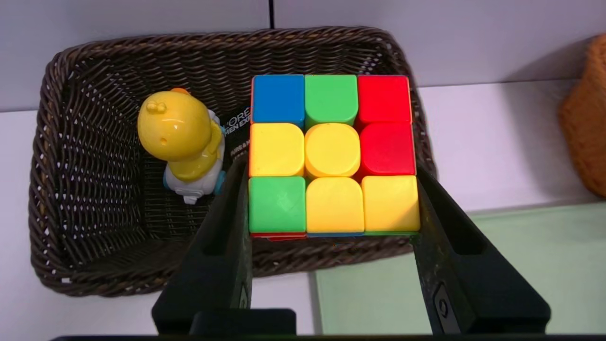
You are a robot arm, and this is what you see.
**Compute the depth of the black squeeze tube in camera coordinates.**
around 0.295 meters

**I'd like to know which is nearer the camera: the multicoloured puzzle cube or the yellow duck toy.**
the multicoloured puzzle cube

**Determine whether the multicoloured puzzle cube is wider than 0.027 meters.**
yes

